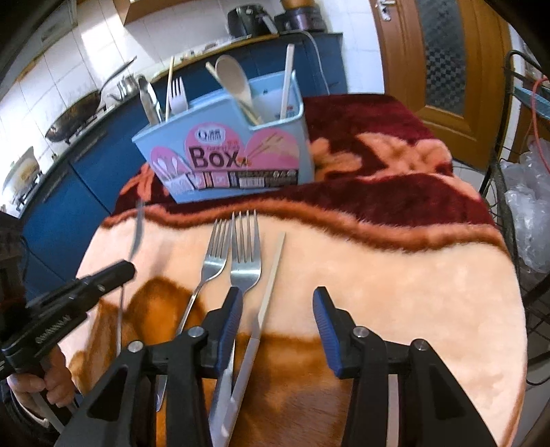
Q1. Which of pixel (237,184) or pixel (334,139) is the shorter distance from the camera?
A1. Pixel (237,184)

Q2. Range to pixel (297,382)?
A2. 10.3cm

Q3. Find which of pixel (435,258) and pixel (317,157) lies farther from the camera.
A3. Pixel (317,157)

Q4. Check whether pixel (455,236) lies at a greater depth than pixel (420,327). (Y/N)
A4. Y

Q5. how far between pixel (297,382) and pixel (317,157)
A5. 23.3cm

